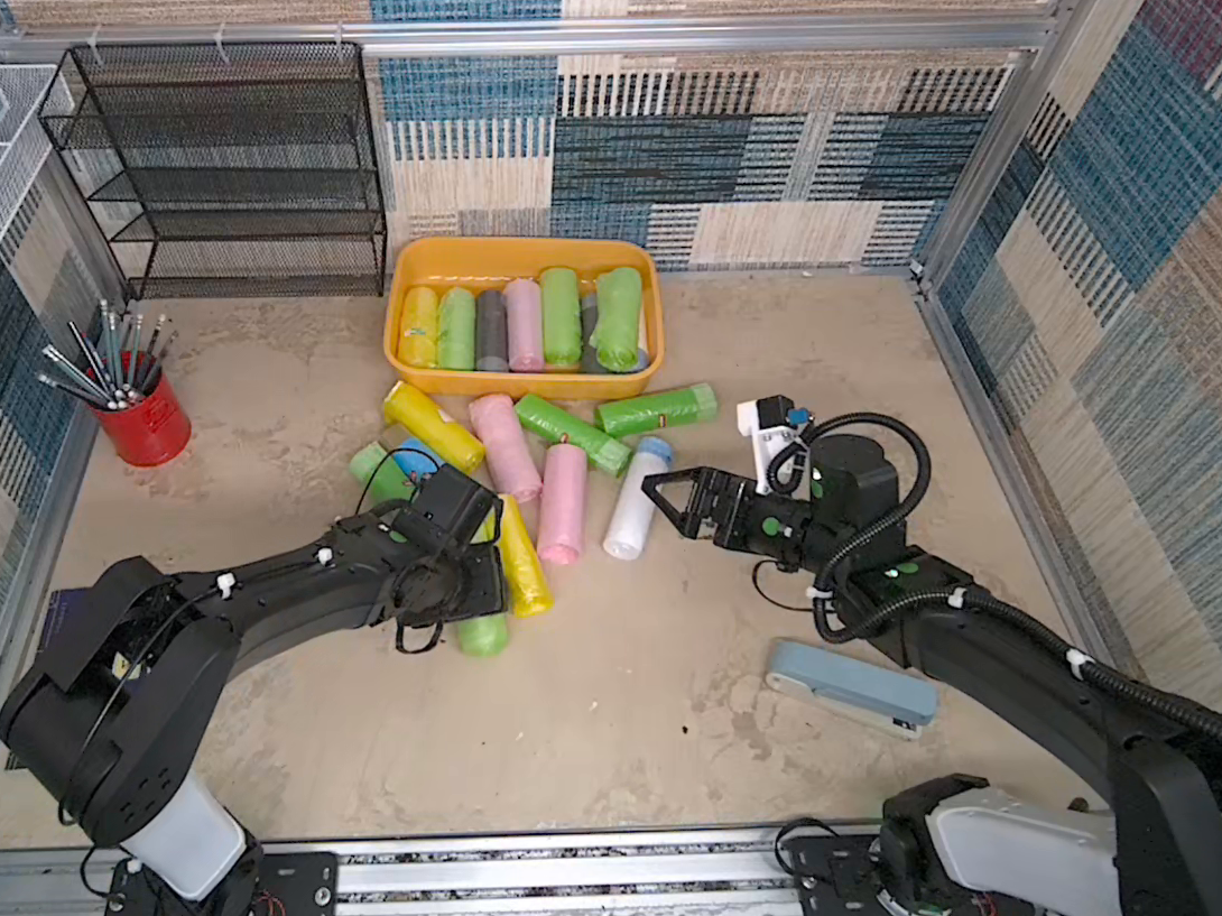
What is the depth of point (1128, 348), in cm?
89.0
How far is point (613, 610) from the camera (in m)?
0.915
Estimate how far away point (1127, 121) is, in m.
0.877
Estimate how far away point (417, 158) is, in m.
1.116
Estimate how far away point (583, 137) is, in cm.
109.6
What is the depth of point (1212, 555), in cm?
79.0
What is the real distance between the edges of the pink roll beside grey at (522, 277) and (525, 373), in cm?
14.6
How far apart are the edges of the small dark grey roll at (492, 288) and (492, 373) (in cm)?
13.0
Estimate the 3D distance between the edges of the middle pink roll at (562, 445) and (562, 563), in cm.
13.8
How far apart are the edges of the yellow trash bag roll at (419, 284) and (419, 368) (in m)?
0.134
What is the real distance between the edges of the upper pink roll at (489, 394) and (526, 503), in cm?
14.5
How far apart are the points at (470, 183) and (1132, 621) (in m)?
0.908
